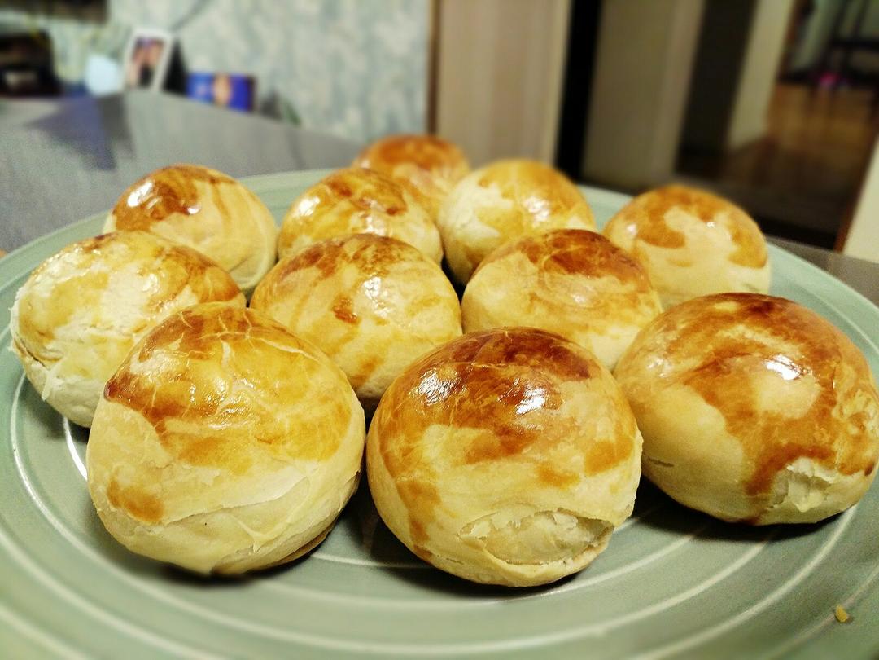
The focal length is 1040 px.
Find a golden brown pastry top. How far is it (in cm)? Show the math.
Position in the image: (504, 415)
Endpoints: (377, 428), (625, 402)
Size in the image = √((625 − 377)² + (428 − 402)²) = 249 px
Physical size ≈ 5.1 cm
Depth = focal length × physical size / size in the image = 1040 × 5.1 / 249 = 21.3 cm
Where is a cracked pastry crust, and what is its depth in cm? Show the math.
Position in the image: (223, 443)
Endpoints: (89, 488), (355, 398)
Size in the image = √((355 − 89)² + (488 − 398)²) = 281 px
Physical size ≈ 5.7 cm
Depth = focal length × physical size / size in the image = 1040 × 5.7 / 281 = 21.1 cm
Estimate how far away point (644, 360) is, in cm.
24.1
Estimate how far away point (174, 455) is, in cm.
20.6
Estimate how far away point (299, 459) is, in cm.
21.3
